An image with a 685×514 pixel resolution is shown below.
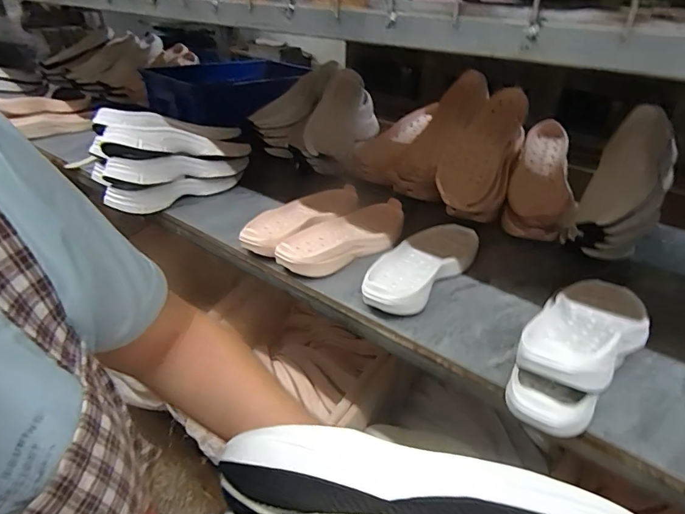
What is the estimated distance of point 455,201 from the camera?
2.511ft

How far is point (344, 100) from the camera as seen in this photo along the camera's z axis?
106.2cm

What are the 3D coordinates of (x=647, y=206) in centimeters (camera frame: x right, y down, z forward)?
(47.6, -7.8, 64.0)

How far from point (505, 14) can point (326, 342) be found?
1.10 m

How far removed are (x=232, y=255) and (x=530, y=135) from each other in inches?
26.22

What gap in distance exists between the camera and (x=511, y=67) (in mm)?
2050

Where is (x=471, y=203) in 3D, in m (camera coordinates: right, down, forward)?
(0.230, -0.094, 0.750)

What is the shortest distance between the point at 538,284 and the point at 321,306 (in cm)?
34.2

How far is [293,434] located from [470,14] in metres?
0.36

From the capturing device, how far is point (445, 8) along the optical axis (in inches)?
14.41

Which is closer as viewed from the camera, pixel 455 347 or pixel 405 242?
pixel 455 347

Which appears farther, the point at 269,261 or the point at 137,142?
the point at 137,142

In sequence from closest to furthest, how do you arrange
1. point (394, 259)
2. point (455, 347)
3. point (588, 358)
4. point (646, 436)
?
1. point (588, 358)
2. point (646, 436)
3. point (455, 347)
4. point (394, 259)

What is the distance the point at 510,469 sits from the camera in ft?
0.84

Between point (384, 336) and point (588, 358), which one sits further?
point (384, 336)

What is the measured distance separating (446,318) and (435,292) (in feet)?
0.20

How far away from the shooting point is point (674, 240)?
2.626 ft

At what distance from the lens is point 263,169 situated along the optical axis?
3.719ft

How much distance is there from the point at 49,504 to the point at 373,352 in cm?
110.2

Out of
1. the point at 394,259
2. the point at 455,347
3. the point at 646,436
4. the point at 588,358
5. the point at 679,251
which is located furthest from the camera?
the point at 679,251

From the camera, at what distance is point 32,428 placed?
8.07 inches

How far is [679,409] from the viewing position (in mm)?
451

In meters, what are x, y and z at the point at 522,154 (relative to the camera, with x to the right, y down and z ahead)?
(0.392, -0.222, 0.912)
